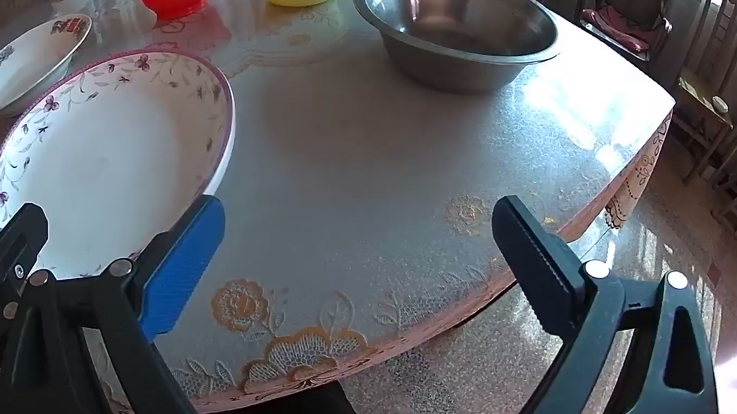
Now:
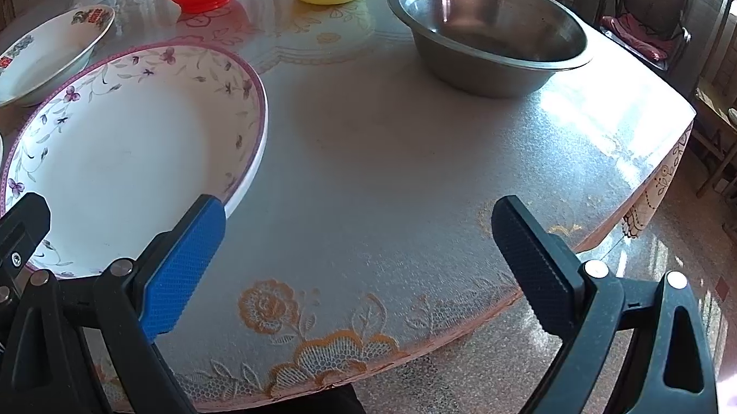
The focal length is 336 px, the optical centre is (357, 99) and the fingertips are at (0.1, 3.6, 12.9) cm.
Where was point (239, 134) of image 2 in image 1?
[210, 137]
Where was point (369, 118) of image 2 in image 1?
[337, 118]
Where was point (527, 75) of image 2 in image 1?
[496, 70]
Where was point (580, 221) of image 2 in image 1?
[552, 214]
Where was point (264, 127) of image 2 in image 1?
[231, 130]
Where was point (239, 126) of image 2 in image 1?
[210, 130]
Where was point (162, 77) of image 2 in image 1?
[137, 84]
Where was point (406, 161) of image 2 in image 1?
[373, 160]
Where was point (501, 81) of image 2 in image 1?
[470, 77]
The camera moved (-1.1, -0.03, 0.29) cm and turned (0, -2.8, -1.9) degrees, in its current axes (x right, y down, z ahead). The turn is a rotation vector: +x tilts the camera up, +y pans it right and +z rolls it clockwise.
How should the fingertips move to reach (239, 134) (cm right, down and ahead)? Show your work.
In image 1: (210, 137)
Lens distortion: too large to triangulate
Depth: about 19.5 cm
Right of the camera: about -7.2 cm
Down from the camera: about 2.1 cm
Offset = (right, down, depth) - fingertips = (-7.2, 2.1, 19.5) - (0.1, 3.6, 12.9) = (-7.3, -1.5, 6.6) cm
Between the fingers? no
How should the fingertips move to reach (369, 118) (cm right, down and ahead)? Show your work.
In image 1: (337, 118)
Lens distortion: small
With the camera's turn undone = (337, 118) rotated by (0, 2.8, 1.9) degrees = (353, 118)
Parallax in x = 353 - 369 = -16 px
Pixels from centre = 353 - 357 = -4 px
Depth = (focal length * move right - pixels from centre * move ahead) / parallax = (336 * (-1.1) - (-4) * 0.29) / (-16) = (-369.6 - (-1.16)) / (-16) = -368.44 / (-16) = 23.0 cm
Right of the camera = (x - centre x) * depth / focal length = (369 - 357) * 23.0 / 336 = 0.8 cm
Down from the camera = (y - centre y) * depth / focal length = (118 - 99) * 23.0 / 336 = 1.3 cm
Offset = (right, down, depth) - fingertips = (0.8, 1.3, 23.0) - (0.1, 3.6, 12.9) = (0.7, -2.3, 10.1) cm
Between the fingers? no
